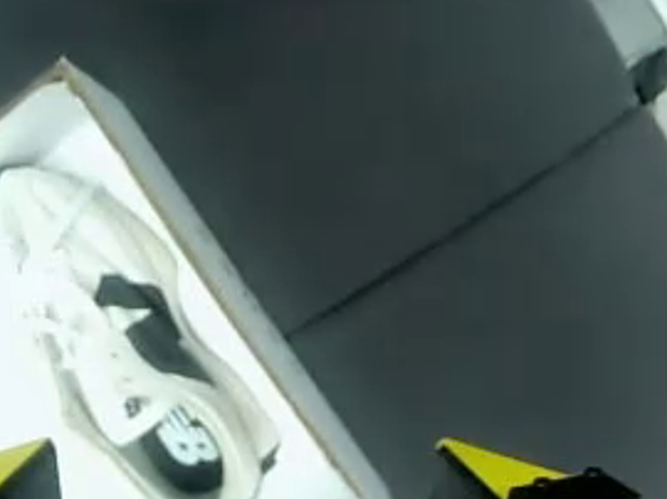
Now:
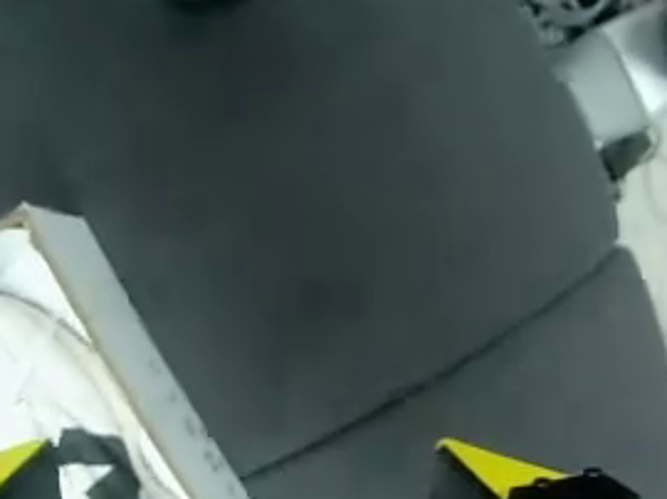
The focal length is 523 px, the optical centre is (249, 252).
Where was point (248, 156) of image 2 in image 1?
[267, 29]
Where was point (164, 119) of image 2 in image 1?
[188, 6]
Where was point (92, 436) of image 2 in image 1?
[130, 283]
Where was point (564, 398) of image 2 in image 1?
[602, 252]
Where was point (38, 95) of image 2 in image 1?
[73, 0]
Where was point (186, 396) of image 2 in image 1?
[224, 254]
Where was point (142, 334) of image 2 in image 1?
[178, 191]
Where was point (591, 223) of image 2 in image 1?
[603, 79]
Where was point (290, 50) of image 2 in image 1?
out of view
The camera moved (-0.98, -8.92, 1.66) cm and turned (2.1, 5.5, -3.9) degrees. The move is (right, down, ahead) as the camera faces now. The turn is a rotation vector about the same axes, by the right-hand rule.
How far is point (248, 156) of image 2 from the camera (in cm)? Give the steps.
Match in image 1: (267, 29)
Lens distortion: too large to triangulate
Depth ≈ 36.3 cm
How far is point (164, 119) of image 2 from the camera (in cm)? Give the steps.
Match in image 1: (188, 6)
Lens distortion: too large to triangulate
Depth ≈ 36.3 cm
